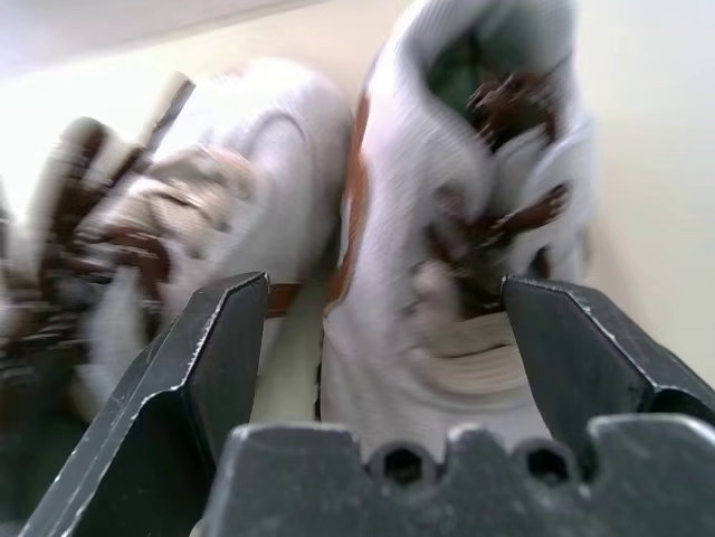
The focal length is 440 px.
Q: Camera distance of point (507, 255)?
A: It's roughly 10.5 centimeters from the lens.
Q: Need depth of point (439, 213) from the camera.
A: Roughly 10.2 centimeters.
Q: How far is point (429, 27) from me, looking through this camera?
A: 10.6 centimeters.
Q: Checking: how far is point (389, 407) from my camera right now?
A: Roughly 10.7 centimeters.
